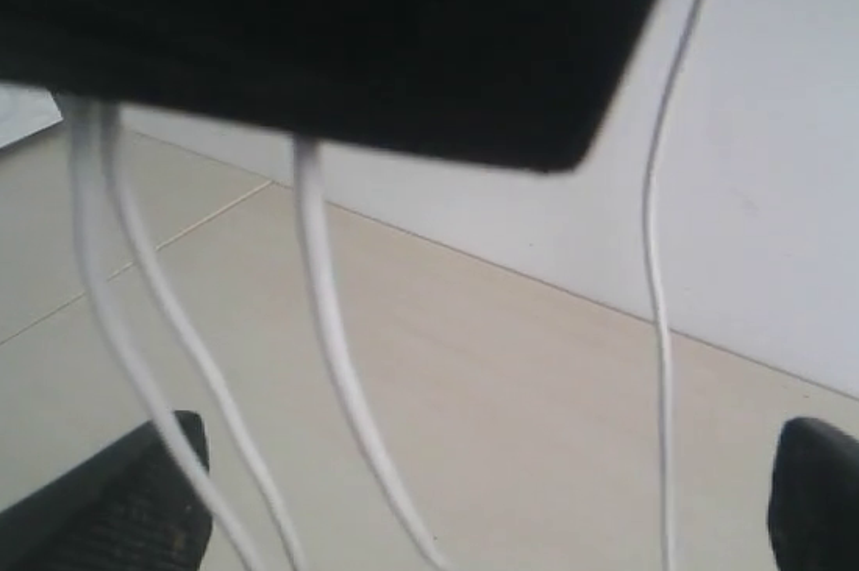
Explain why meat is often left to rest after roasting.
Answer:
Resting lets the juices settle back through the meat, so less runs out when it's carved.
My hand camera: how far up or down to the black block near (308, 21) from my aim, in cm? Round it.
Answer:
up: 7cm
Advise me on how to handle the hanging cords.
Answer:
Grip a cord gently and avoid yanking it, so that it doesn't get damaged or pull on whatever it's attached to.
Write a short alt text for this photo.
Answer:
White cables hanging above a beige floor
In the photo, does the black block near (308, 21) appear to the left of the hand?
Answer:
yep
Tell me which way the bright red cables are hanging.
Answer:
The cables are white, and they hang downward.
